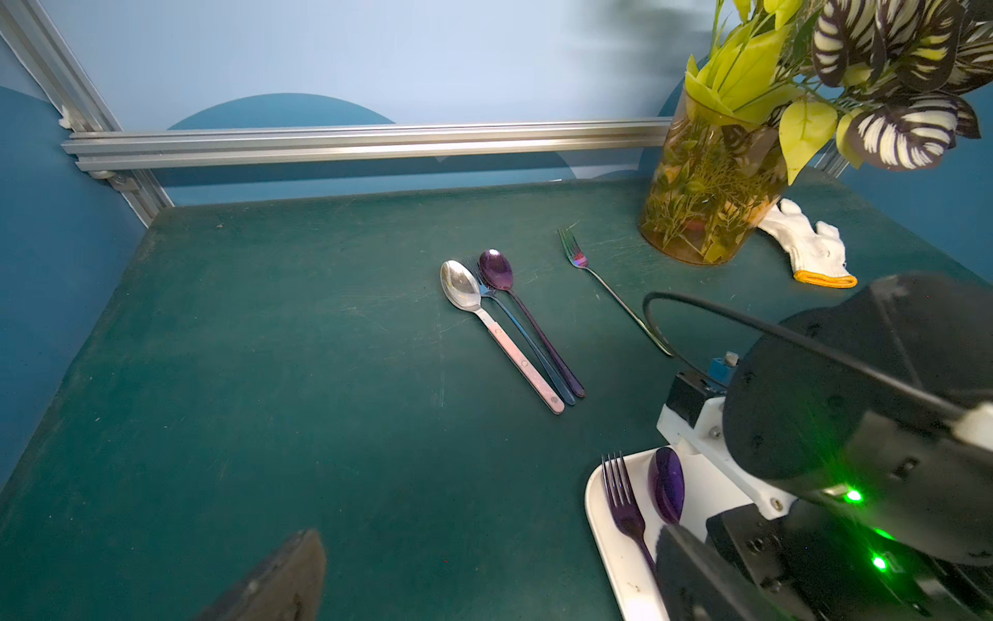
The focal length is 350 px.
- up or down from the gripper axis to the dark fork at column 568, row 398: down
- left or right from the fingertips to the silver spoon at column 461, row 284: left
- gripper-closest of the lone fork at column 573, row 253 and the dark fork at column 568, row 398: the dark fork
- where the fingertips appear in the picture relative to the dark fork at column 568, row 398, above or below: below
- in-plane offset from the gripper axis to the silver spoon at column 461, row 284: 3 centimetres left and 4 centimetres down
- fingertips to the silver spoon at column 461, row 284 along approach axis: 30 centimetres
